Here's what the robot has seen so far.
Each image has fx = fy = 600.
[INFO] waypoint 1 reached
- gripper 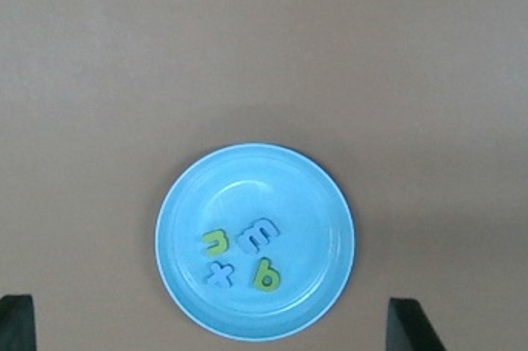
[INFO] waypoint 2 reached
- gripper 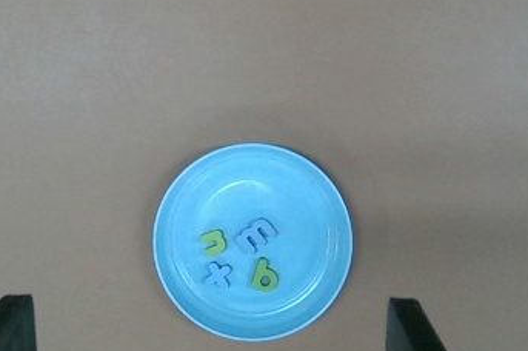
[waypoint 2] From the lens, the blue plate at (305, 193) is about 61 cm away.
